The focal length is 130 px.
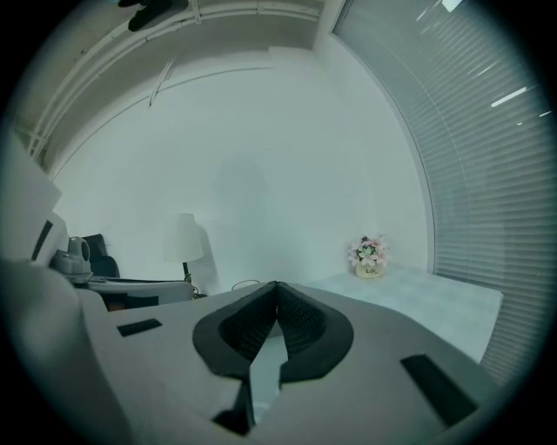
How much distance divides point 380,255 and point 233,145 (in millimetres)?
781

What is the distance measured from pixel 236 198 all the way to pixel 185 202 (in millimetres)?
238

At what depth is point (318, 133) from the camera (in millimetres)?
602

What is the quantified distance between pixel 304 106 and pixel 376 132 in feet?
1.360

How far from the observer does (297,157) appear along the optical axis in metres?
0.583

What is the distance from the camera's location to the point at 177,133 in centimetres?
51.6

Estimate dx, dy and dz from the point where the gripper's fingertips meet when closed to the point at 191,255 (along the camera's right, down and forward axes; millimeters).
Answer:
(-304, 73, 300)

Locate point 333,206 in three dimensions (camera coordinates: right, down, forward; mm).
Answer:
(255, -66, 598)

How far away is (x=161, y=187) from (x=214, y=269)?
476mm

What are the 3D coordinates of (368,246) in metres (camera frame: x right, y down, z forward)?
(0.346, 0.102, 0.453)

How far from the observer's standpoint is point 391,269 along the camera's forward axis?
48.1 cm

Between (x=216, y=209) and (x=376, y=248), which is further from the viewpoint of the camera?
(x=216, y=209)

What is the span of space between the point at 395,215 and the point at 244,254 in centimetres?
72.0

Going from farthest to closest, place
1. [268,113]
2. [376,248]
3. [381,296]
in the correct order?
1. [268,113]
2. [376,248]
3. [381,296]

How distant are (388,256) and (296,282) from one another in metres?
0.398

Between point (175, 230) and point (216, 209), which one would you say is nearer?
point (175, 230)

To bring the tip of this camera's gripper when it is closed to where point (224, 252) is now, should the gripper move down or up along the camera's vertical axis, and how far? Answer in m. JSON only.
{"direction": "down", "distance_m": 0.086}

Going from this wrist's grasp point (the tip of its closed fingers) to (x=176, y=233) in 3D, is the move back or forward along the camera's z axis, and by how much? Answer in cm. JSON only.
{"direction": "forward", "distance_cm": 27.8}

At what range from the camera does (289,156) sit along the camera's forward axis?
0.579 metres

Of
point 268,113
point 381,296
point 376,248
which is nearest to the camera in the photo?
point 381,296

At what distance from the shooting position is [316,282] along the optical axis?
1.833 feet

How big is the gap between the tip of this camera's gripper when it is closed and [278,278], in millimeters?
491

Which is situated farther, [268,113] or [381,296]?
[268,113]

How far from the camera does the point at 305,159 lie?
58.8 cm

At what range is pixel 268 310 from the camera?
0.089 metres

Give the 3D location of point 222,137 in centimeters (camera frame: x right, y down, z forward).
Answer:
(-27.7, -39.9, 54.4)

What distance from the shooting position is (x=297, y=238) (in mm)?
572
